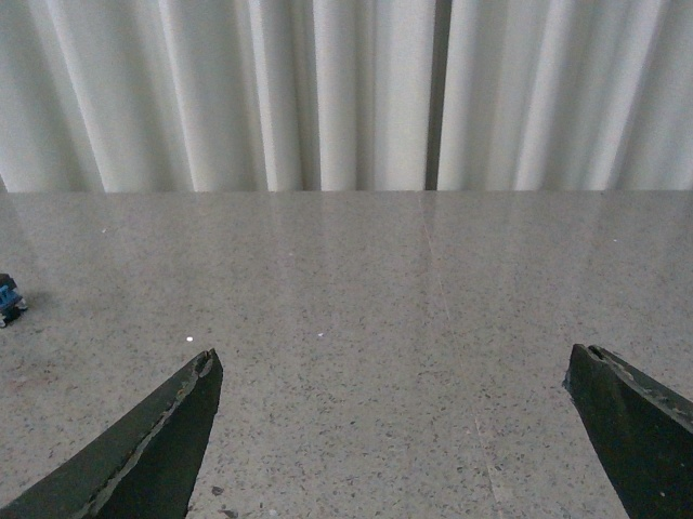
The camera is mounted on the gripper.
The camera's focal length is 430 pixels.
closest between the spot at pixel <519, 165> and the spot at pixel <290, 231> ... spot at pixel <290, 231>
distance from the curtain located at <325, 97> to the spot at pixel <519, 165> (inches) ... 12.1
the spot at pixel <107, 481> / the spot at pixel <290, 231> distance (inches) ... 18.8
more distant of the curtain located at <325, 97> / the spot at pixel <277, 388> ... curtain located at <325, 97>
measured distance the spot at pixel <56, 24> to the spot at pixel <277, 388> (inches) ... 22.7
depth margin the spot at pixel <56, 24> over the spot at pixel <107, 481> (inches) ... 19.5
